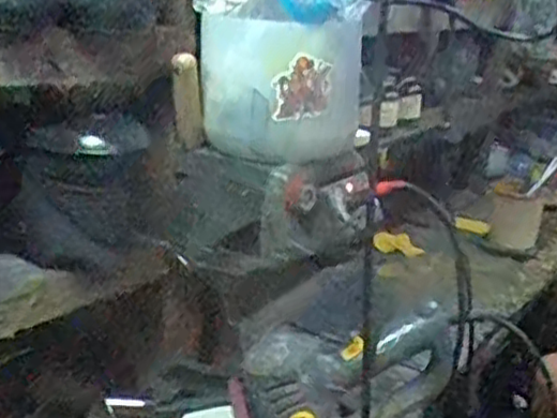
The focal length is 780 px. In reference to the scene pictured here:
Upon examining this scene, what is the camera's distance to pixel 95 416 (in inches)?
29.45

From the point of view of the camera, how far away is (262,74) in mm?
656

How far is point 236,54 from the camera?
667mm

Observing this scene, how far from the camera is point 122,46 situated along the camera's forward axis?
0.64m

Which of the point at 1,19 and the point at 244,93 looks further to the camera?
the point at 244,93

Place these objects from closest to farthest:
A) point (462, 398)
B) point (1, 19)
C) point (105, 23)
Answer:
point (1, 19)
point (105, 23)
point (462, 398)

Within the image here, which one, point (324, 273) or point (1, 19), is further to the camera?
point (324, 273)

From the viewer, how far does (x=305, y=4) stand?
2.056 feet

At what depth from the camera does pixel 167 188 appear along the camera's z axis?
723 millimetres

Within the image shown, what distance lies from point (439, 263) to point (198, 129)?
25.7 centimetres

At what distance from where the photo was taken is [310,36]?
64.6cm

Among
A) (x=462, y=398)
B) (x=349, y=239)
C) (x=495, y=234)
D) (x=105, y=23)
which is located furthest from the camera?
(x=495, y=234)

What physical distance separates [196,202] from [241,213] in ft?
0.15

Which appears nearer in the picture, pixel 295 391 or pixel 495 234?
pixel 295 391

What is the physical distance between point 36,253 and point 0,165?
0.10 metres

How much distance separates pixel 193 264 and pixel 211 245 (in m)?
0.03

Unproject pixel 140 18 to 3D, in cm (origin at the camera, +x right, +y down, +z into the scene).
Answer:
(-11.2, -15.4, 63.7)

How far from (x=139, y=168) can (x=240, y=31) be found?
6.03 inches

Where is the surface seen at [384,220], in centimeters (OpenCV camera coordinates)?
(10.1, 1.1, 74.0)

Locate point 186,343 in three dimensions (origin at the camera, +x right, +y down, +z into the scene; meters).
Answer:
(-0.090, 0.133, 0.766)

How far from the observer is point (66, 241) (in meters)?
0.66

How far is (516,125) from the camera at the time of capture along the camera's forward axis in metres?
1.72

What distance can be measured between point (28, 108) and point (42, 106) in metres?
0.01
